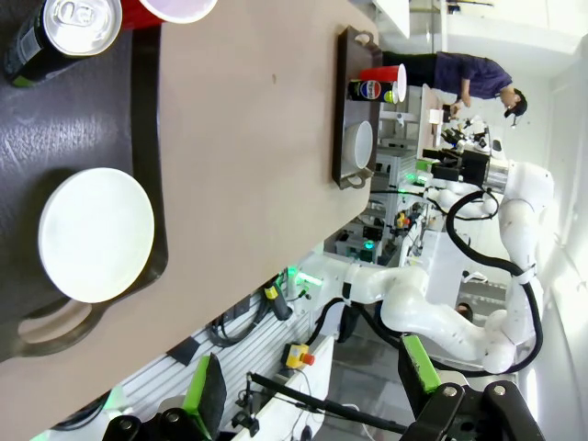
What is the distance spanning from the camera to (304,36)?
0.637m

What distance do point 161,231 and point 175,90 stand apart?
17.5cm

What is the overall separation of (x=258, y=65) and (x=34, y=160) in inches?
16.04

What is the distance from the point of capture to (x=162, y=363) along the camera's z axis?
0.717 meters

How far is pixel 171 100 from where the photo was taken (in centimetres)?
37.3

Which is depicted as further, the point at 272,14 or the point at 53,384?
the point at 272,14

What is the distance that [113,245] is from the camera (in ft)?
0.925

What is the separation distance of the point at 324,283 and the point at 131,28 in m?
1.301

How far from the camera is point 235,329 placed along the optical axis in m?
1.017

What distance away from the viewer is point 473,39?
423.8 centimetres

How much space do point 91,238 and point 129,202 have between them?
0.051 m

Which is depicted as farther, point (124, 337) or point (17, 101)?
point (124, 337)

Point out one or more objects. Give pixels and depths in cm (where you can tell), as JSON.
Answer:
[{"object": "red cup", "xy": [175, 8]}, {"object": "white bowl", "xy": [96, 234], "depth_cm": 26.3}, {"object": "can", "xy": [65, 28], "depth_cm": 13.6}]

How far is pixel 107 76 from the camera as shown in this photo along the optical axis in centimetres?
27.6

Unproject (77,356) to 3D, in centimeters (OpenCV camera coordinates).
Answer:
(-24.6, 15.1, 31.9)

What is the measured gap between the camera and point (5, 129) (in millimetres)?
194

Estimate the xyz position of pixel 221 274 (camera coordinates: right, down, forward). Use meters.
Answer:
(-0.116, 0.083, 0.584)

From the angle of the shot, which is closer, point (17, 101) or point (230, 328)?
point (17, 101)
